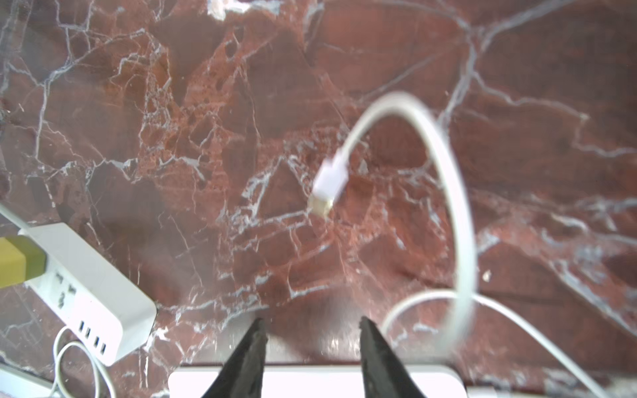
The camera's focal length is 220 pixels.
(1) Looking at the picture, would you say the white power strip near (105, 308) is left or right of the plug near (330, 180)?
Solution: Left.
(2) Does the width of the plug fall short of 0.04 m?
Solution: Yes.
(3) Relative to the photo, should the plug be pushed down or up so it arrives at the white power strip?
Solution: Down.
